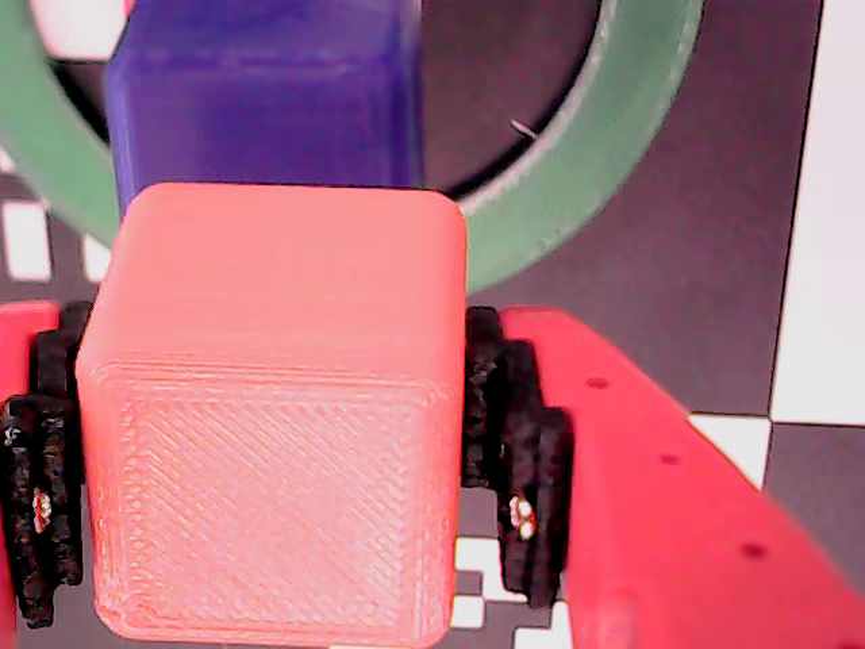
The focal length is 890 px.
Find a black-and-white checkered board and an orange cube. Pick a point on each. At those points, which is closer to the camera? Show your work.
Black-and-white checkered board: pixel (673, 273), depth ≈ 25.5 cm
Orange cube: pixel (272, 361), depth ≈ 10.3 cm
Comparison: 10.3 < 25.5
Closer: orange cube
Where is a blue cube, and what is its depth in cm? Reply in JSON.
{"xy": [230, 91], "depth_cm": 13.8}
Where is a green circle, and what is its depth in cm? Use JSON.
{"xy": [575, 168], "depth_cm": 23.3}
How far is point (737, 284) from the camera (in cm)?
25.5
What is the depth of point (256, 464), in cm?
10.6
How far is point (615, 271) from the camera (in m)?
0.255
